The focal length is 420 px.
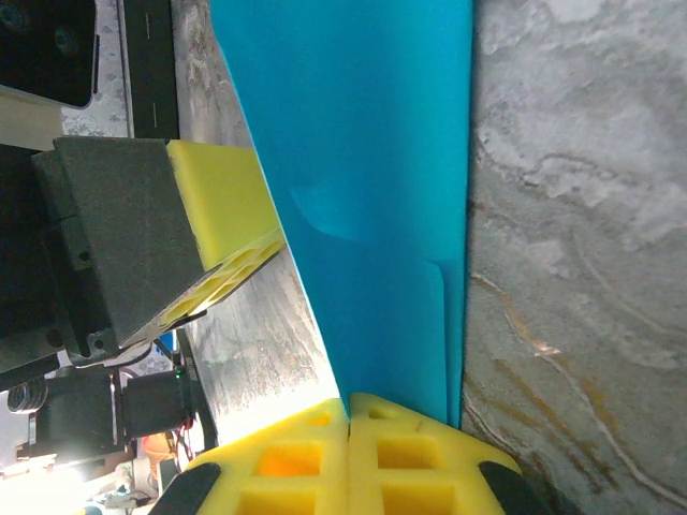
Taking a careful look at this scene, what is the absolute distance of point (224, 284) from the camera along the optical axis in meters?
0.14

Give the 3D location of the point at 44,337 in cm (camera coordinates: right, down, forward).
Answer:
(-8.8, 2.3, 12.2)

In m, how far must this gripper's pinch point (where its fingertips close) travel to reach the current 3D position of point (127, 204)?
0.08

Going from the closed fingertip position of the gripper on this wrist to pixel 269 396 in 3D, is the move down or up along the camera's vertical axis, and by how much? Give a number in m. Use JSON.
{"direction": "down", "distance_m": 0.030}

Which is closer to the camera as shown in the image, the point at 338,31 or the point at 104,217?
the point at 338,31

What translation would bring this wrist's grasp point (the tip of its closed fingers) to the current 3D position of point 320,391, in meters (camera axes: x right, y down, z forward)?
(-0.009, 0.009, 0.048)

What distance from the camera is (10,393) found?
0.36 meters

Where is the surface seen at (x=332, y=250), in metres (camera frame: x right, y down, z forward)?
(-0.003, -0.002, 0.091)

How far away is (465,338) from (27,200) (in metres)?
0.12

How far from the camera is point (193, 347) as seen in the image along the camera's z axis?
0.45 meters

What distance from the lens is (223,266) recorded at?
0.372ft

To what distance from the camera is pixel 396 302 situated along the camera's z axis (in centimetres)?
8.5

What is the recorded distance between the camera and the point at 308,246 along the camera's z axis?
0.09m

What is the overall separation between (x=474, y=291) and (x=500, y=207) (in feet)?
0.05

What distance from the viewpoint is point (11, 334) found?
0.11 m

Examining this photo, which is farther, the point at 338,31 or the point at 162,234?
the point at 162,234

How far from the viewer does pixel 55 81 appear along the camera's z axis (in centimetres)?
14.1

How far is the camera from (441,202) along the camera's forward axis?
75mm

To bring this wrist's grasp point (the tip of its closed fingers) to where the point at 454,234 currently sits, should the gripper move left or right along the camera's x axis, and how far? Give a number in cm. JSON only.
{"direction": "right", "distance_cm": 1.8}

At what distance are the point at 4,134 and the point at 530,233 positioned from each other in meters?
0.15

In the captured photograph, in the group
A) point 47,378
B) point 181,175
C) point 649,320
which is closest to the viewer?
point 649,320

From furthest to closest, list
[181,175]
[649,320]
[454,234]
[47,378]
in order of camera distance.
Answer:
[47,378]
[181,175]
[454,234]
[649,320]

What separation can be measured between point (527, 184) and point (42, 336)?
0.442ft

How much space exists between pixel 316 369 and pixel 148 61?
1.232 ft

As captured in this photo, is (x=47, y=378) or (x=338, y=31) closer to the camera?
(x=338, y=31)

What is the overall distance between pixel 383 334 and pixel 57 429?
0.41 meters

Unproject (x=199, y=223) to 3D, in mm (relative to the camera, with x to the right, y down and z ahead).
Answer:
(-37, -9, 107)
